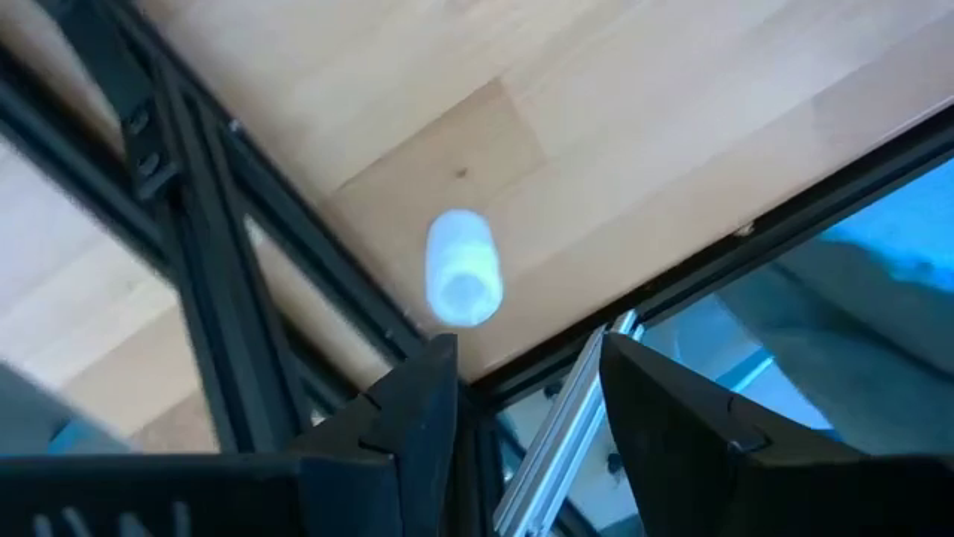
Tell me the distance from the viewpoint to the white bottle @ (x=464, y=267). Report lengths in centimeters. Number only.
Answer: 20.2
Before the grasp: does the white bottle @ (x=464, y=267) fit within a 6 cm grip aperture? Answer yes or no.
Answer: yes
